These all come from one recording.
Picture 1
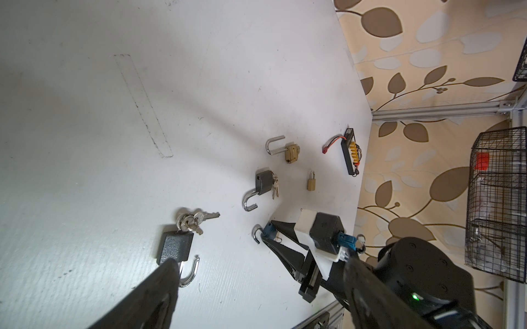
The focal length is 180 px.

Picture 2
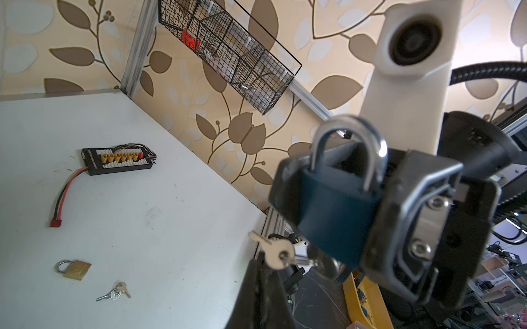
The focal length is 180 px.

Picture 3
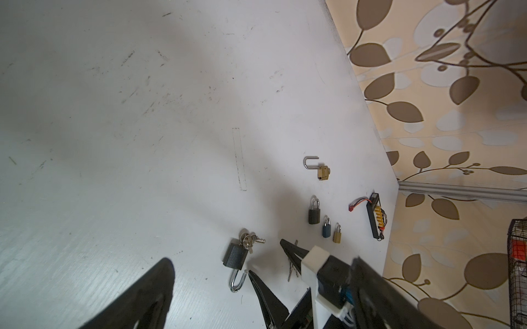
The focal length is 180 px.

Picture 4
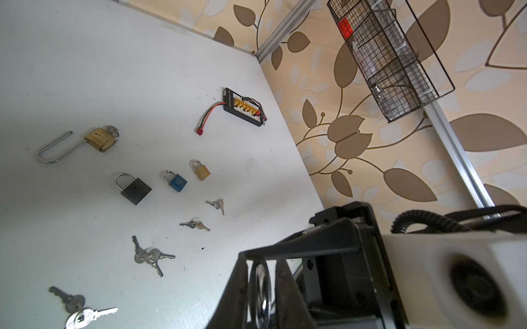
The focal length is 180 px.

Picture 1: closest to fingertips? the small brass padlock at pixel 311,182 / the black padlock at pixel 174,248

black padlock

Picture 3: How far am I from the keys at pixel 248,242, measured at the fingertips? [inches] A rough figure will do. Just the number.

8

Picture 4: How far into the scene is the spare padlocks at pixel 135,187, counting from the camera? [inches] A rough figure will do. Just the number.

12

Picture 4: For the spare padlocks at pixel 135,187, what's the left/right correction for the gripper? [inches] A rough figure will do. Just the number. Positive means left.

8

